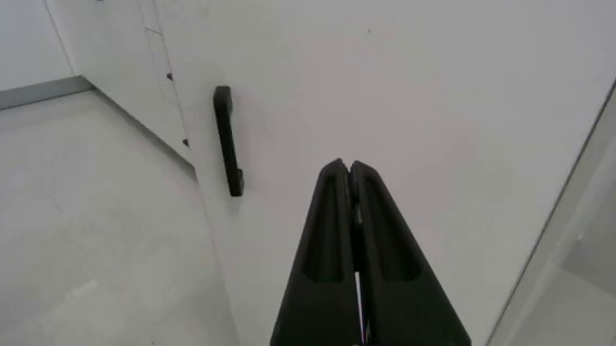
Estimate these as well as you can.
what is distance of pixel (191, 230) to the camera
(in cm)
113 centimetres.
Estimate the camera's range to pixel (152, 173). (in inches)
55 inches.
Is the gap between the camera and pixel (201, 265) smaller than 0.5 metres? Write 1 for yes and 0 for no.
0
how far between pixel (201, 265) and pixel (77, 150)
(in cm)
97 centimetres.
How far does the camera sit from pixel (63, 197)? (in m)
1.32 metres.
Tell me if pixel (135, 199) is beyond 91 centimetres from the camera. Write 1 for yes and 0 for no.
1
